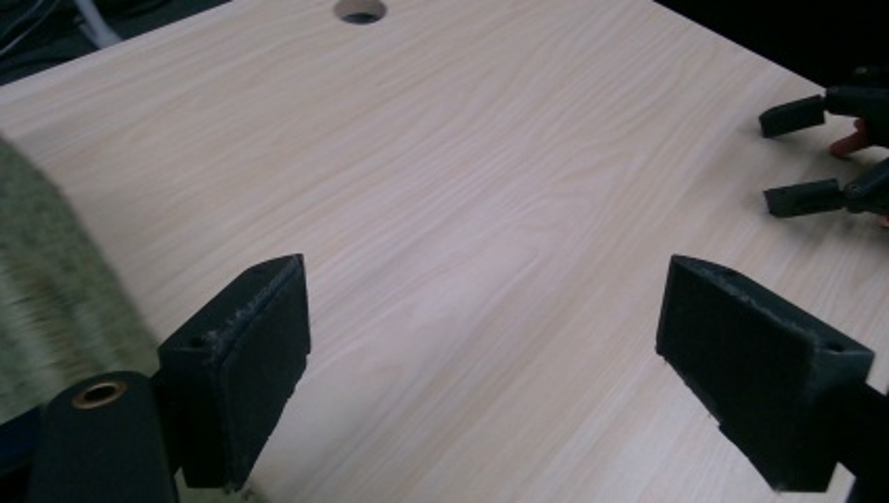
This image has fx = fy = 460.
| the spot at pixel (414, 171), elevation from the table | 0.000 m |
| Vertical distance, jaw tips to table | 0.146 m |
